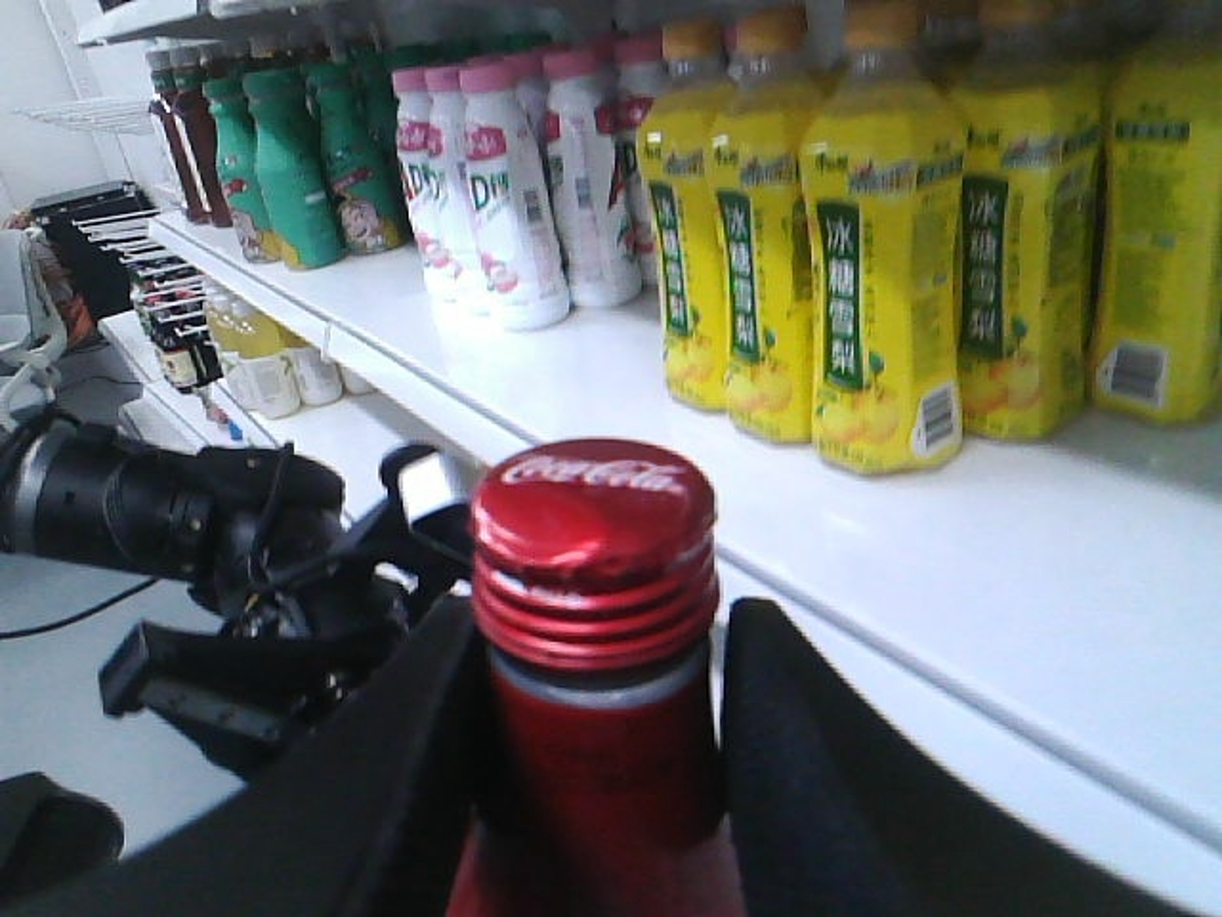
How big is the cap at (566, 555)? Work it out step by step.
Actual size ≈ 2.4 cm
Endpoints: (477, 558), (713, 552)
Size in pixels = √((713 − 477)² + (558 − 552)²) = 236 px
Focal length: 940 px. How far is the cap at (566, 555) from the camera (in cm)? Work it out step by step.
Distance from the camera = focal length × actual size / size in pixels = 940 × 2.4 / 236 = 9.6 cm
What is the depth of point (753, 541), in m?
0.413
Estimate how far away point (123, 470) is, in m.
0.382
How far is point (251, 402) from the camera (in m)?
1.364
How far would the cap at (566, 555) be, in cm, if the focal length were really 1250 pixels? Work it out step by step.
Distance from the camera = focal length × actual size / size in pixels = 1250 × 2.4 / 236 = 12.7 cm
